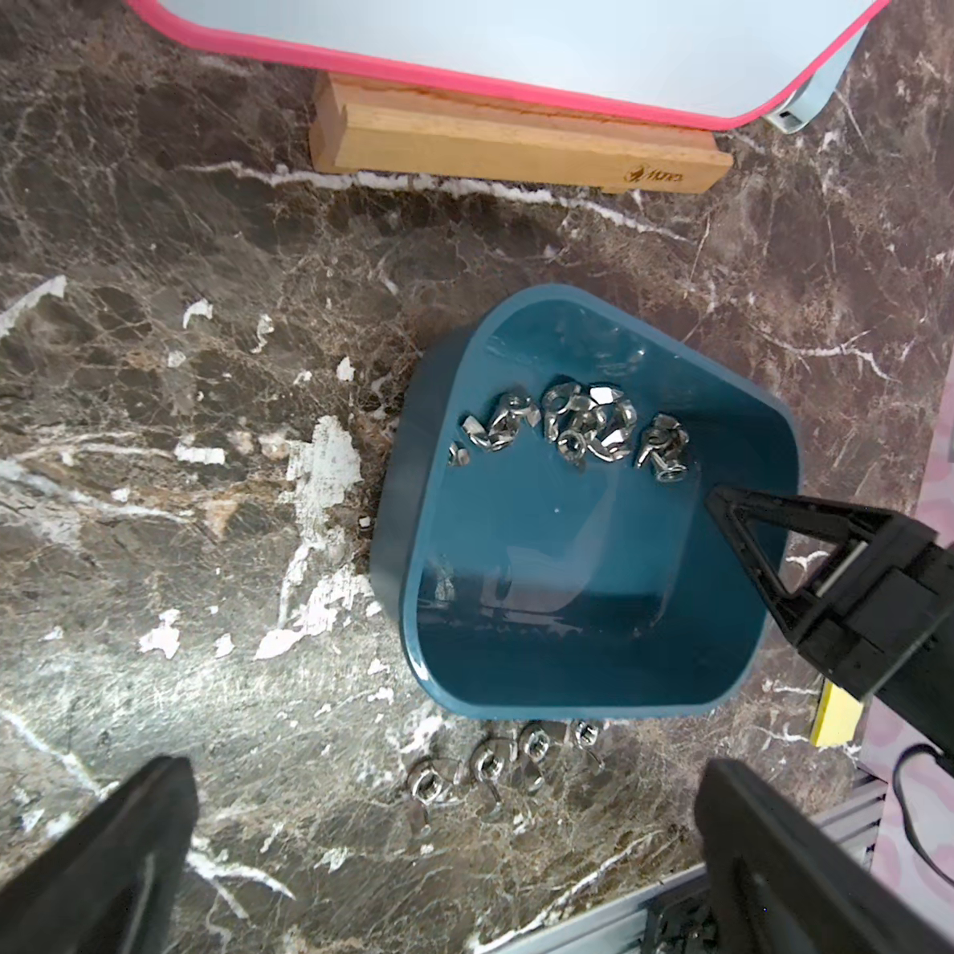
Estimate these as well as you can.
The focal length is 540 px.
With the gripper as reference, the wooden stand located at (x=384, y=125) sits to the left.
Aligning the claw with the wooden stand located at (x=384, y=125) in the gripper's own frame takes 1.9cm to the left and 10.5cm up.
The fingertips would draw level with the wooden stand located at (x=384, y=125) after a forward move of 13.5cm.
